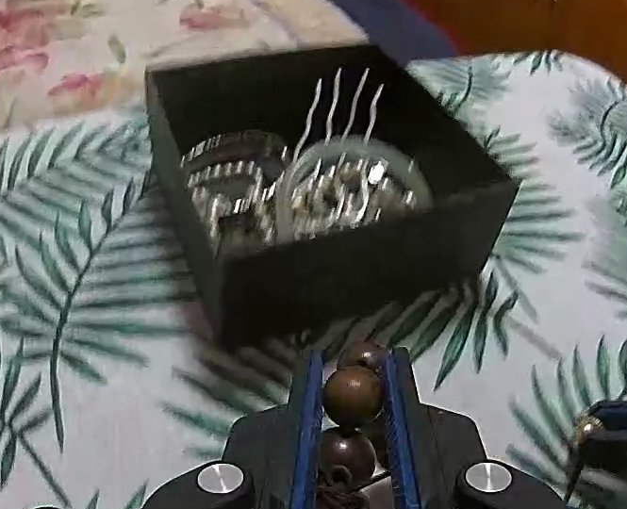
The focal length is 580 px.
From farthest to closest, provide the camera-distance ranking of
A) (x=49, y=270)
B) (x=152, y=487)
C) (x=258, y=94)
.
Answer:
(x=258, y=94) → (x=49, y=270) → (x=152, y=487)

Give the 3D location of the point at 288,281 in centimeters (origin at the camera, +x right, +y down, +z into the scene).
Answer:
(-0.9, 0.9, 20.4)

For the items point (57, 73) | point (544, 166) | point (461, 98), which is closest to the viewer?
point (544, 166)

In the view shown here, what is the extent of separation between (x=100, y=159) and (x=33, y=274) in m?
0.081

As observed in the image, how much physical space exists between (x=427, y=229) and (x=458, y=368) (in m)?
0.059

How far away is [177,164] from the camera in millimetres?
216

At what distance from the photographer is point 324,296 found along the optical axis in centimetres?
22.0

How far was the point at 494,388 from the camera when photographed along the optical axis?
8.76 inches

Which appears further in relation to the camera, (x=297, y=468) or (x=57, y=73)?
(x=57, y=73)

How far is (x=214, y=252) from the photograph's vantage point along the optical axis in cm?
18.4

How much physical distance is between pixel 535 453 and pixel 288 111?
20.5cm

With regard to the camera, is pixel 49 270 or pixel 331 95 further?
pixel 331 95

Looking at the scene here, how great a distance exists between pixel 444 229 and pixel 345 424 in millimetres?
122

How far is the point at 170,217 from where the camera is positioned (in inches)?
10.63

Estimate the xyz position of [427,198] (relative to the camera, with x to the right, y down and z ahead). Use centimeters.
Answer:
(5.2, -2.6, 26.2)

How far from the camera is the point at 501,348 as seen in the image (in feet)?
0.777

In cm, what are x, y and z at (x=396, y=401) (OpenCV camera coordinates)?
(1.5, 2.6, 10.1)

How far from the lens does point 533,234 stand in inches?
11.34

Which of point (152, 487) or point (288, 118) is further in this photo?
point (288, 118)

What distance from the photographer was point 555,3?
4.338ft

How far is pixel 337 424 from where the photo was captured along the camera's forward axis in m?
0.130

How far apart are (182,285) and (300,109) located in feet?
0.382

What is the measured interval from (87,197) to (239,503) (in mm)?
231
